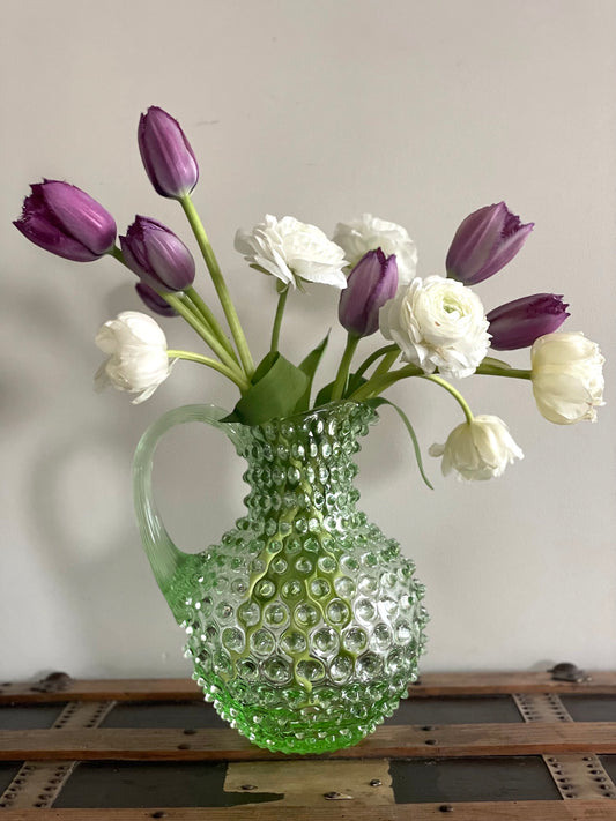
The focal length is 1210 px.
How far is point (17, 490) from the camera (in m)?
1.02
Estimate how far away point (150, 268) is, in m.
0.81
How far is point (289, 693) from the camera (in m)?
0.81
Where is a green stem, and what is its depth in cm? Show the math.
Position in the image: (220, 284)
Edge pixels: (185, 196), (252, 372)
Span in pixels = sqrt((252 - 185)**2 + (372 - 196)**2) = 188 px
True span ~ 13.1 cm
Distance from the camera = focal length * true span / span in pixels = 1210 * 13.1 / 188 = 84.3 cm
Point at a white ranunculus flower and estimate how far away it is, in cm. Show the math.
Position in the image: (292, 252)
Edge pixels: (236, 233), (342, 268)
Span in pixels = sqrt((342 - 236)**2 + (268 - 233)**2) = 112 px
True span ~ 7.5 cm
Distance from the camera = focal length * true span / span in pixels = 1210 * 7.5 / 112 = 81.0 cm
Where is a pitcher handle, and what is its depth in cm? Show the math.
Position in the image: (145, 493)
Edge pixels: (163, 595), (179, 408)
Span in pixels = sqrt((179 - 163)**2 + (595 - 408)**2) = 188 px
True span ~ 13.8 cm
Distance from the camera = focal length * true span / span in pixels = 1210 * 13.8 / 188 = 88.8 cm
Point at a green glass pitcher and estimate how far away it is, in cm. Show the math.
Position in the image: (290, 586)
Edge pixels: (252, 426), (332, 748)
Span in pixels = sqrt((332 - 252)**2 + (748 - 426)**2) = 332 px
True span ~ 22.7 cm
Distance from the camera = focal length * true span / span in pixels = 1210 * 22.7 / 332 = 82.7 cm
